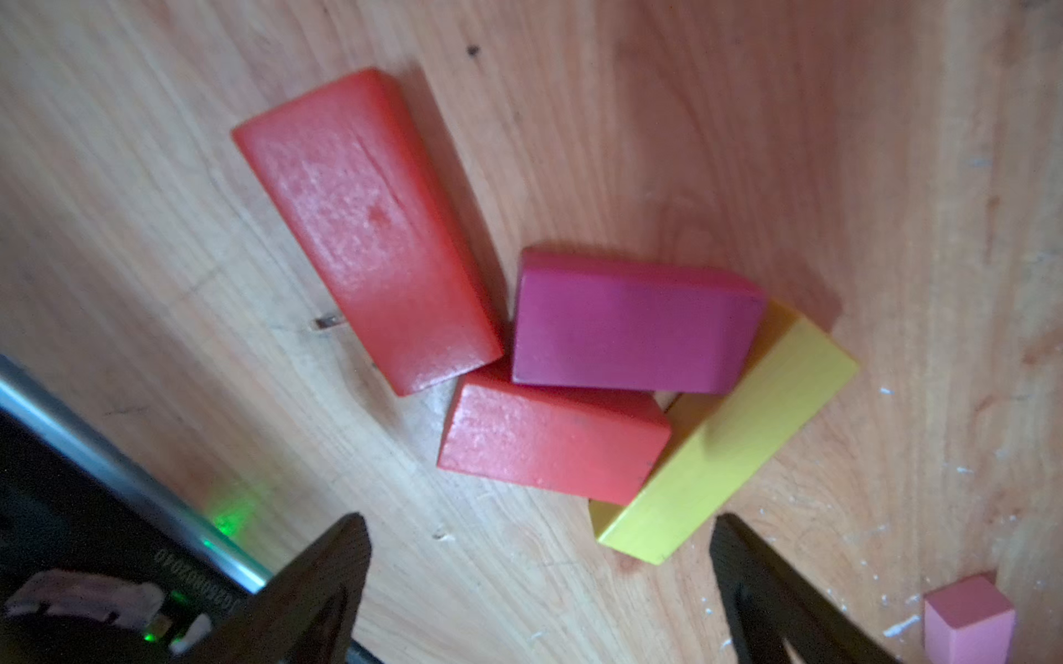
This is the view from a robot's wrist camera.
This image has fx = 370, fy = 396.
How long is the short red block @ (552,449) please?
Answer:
0.062 m
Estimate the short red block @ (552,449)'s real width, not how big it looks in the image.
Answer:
0.030 m
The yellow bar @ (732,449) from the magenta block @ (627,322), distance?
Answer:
0.055 m
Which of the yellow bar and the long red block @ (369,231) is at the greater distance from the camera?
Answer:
The yellow bar
